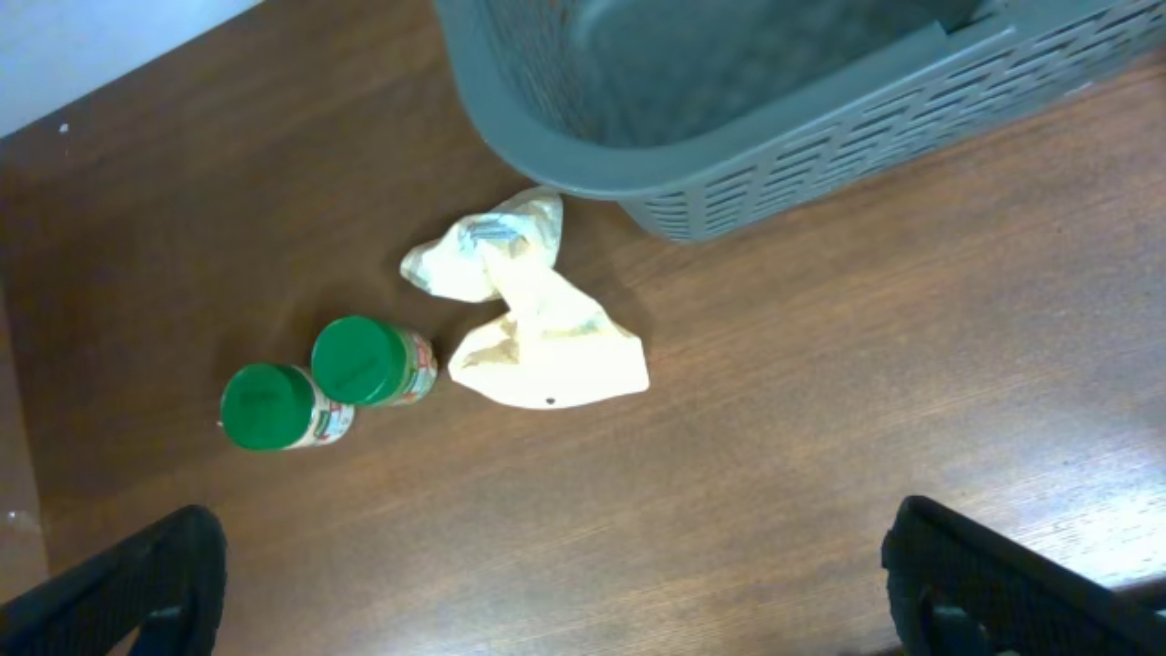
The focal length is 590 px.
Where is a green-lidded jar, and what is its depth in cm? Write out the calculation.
Location: (281, 416)
Edges: (287, 367), (287, 447)
Size in pixels = 447 − 367 = 80 px
Actual size ≈ 6.1 cm
Depth = focal length × actual size / size in pixels = 590 × 6.1 / 80 = 45.0 cm
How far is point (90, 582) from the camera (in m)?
0.068
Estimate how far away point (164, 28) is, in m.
0.594
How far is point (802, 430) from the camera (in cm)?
44.1
